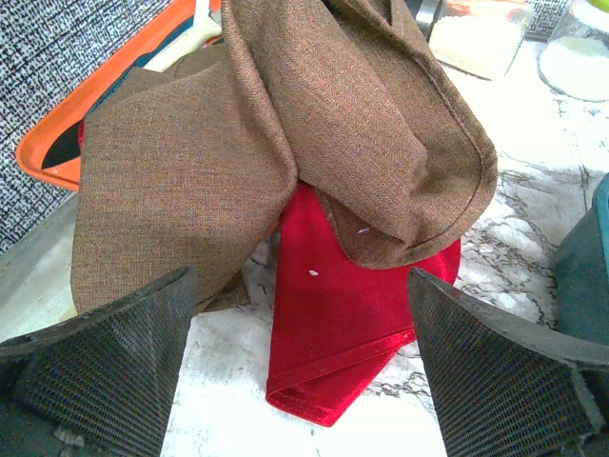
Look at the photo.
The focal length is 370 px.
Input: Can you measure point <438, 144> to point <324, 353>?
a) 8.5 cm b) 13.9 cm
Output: b) 13.9 cm
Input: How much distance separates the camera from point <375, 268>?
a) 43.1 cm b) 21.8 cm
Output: b) 21.8 cm
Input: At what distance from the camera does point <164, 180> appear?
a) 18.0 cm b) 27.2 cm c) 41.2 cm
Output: a) 18.0 cm
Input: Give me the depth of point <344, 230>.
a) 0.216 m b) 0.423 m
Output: a) 0.216 m
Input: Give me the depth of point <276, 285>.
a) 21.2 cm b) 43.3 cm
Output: a) 21.2 cm
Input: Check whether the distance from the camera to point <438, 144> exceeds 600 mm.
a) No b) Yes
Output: a) No
